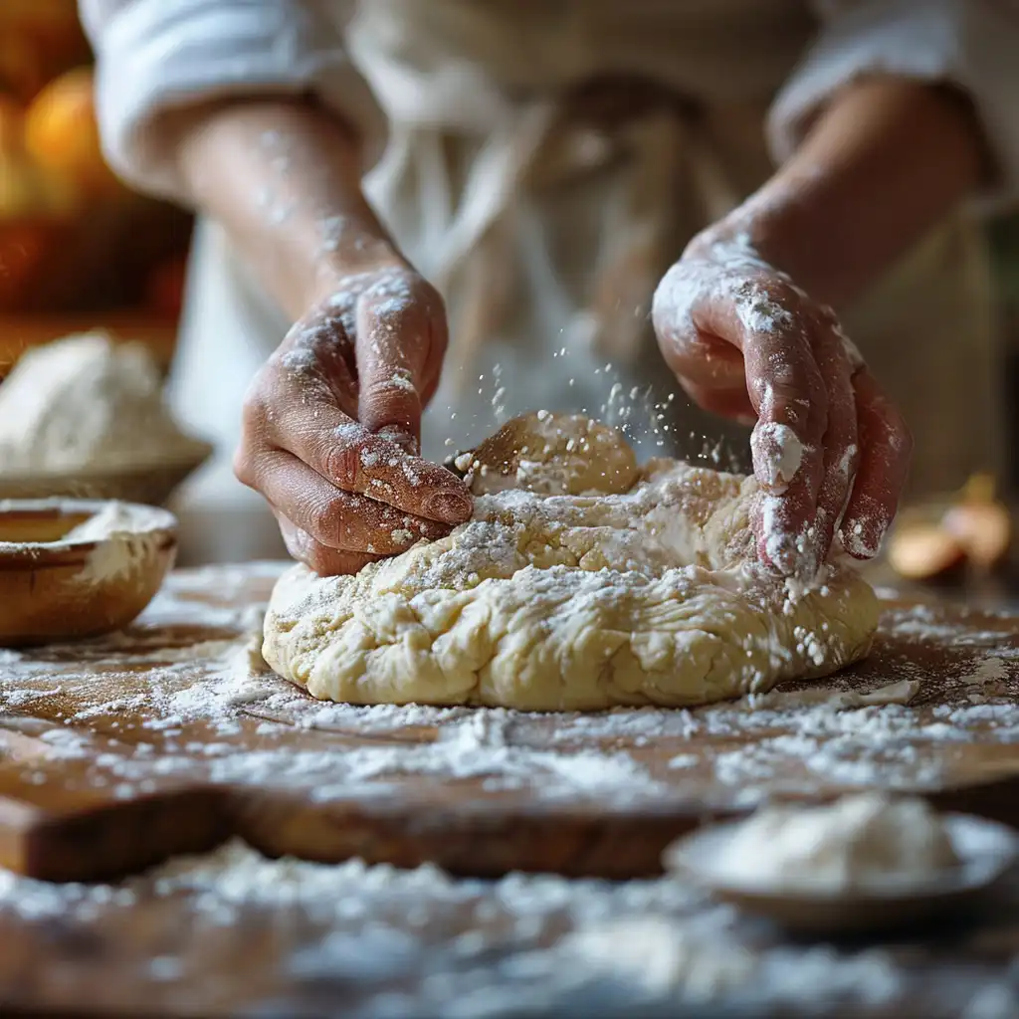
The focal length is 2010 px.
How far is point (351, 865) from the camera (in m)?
0.746
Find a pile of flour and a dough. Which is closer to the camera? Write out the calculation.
Pile of flour: at (840, 846), depth ≈ 68.3 cm
Dough: at (574, 599), depth ≈ 87.9 cm
Compare the depths: 68.3 < 87.9
Answer: pile of flour
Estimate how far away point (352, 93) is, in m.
1.282
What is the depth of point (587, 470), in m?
0.970
